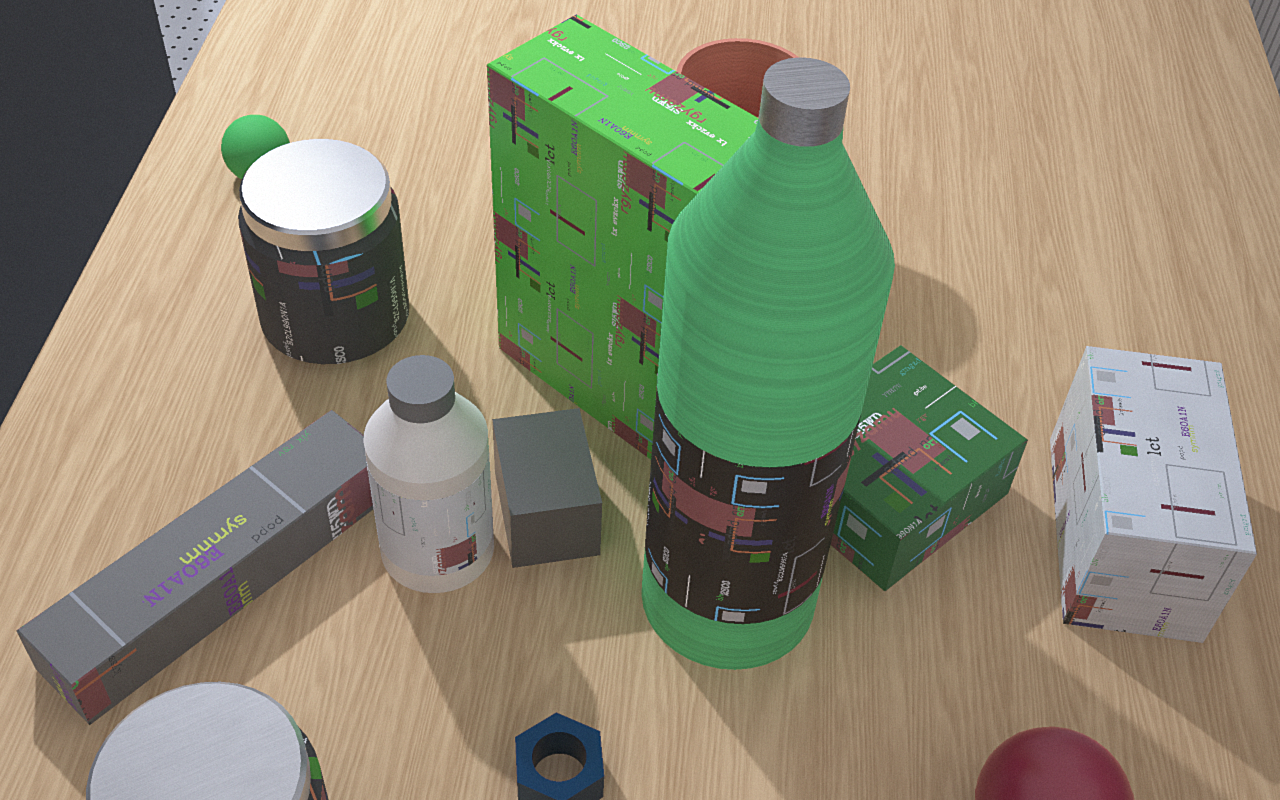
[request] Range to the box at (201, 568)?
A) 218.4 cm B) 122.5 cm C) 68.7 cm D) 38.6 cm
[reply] C) 68.7 cm
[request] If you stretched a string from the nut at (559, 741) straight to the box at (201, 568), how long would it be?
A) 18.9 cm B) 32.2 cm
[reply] A) 18.9 cm
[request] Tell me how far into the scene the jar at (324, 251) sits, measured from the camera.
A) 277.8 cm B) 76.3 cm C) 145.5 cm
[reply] B) 76.3 cm
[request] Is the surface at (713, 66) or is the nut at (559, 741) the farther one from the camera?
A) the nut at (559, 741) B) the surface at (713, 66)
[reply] B) the surface at (713, 66)
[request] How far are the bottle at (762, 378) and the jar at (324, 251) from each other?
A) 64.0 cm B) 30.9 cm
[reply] B) 30.9 cm
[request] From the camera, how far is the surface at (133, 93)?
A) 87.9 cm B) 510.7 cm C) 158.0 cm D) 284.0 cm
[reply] C) 158.0 cm
